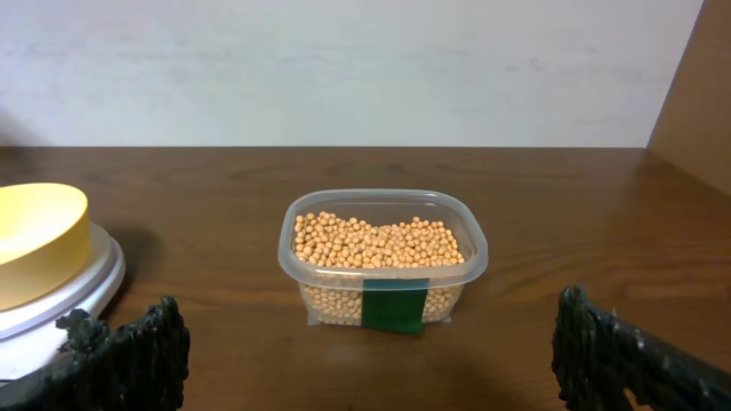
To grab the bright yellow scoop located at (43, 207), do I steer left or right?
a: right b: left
b

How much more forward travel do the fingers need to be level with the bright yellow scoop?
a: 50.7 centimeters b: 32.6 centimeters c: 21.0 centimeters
c

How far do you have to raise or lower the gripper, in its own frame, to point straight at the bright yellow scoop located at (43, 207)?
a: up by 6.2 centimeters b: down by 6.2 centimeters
b

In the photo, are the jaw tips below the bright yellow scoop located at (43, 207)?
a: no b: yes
b

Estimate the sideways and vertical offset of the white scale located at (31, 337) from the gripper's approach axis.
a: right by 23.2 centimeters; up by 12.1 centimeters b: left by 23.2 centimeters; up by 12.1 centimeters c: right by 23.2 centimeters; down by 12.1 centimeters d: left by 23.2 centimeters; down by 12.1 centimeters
d

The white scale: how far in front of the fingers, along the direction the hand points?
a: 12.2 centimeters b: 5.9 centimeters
a

